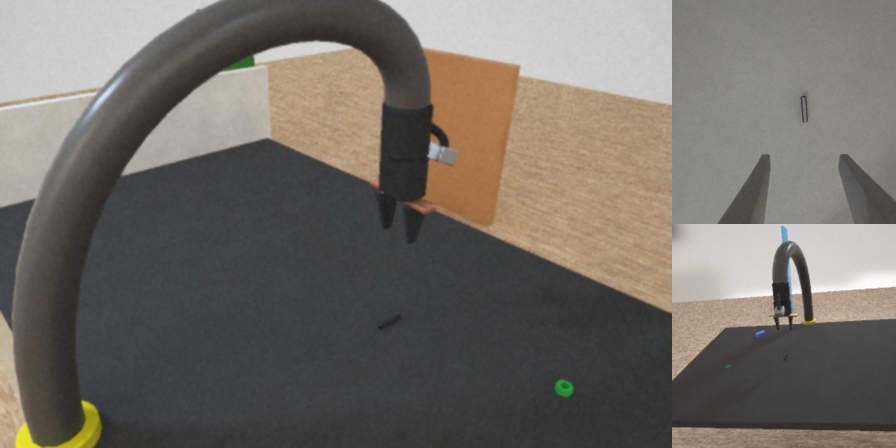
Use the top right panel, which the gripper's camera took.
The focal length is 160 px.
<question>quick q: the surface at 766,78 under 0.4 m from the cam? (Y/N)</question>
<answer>Y</answer>
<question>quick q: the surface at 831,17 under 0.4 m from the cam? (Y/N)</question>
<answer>Y</answer>
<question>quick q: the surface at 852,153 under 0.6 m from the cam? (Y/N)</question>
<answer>Y</answer>
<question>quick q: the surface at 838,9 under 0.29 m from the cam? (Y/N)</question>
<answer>Y</answer>
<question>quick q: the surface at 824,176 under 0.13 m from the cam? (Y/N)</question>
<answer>N</answer>
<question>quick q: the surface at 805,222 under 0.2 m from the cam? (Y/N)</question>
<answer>N</answer>
